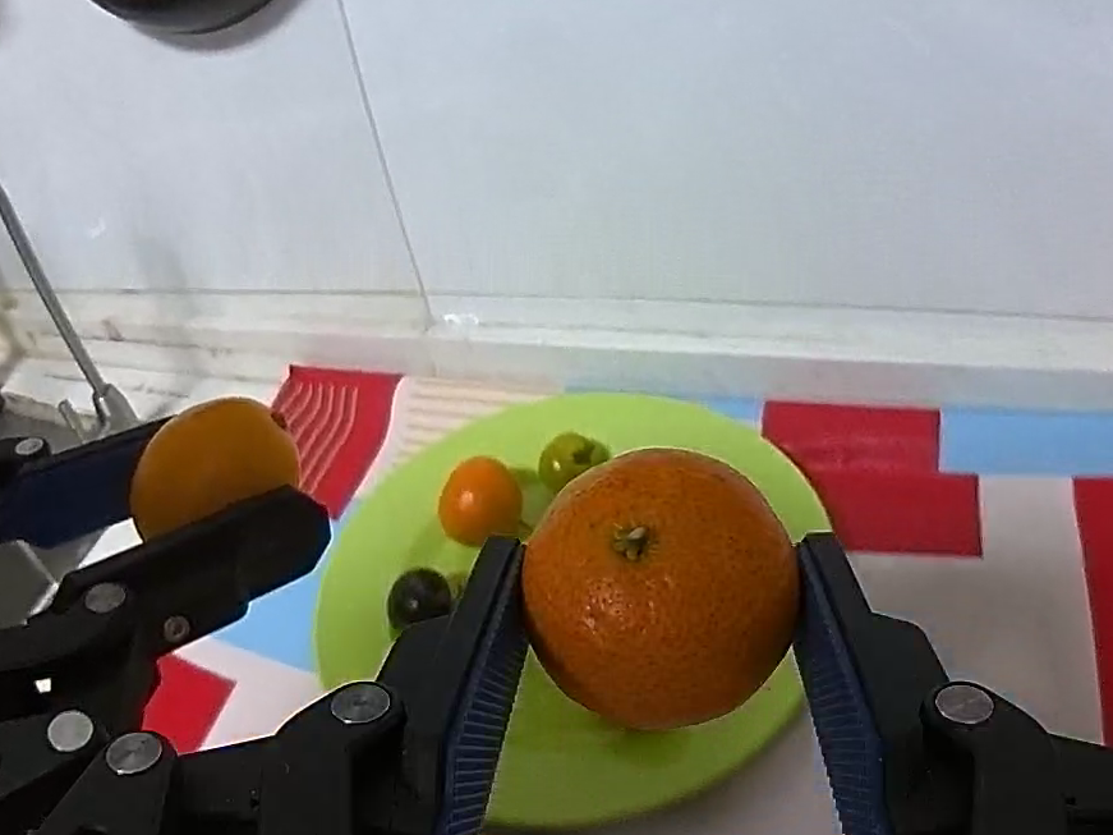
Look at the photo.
**Question:** Within the camera frame, is the orange at (658, 573) situated up or down from the green plate at (566, 770)?
(A) up (B) down
**Answer:** A

**Question:** Is the orange at (658, 573) over 7.7 cm wide?
(A) Yes (B) No
**Answer:** B

**Question:** hey, quick one: if someone slid the orange at (658, 573) over to the green plate at (566, 770), would it be getting closer to the camera or farther from it?
(A) closer (B) farther
**Answer:** B

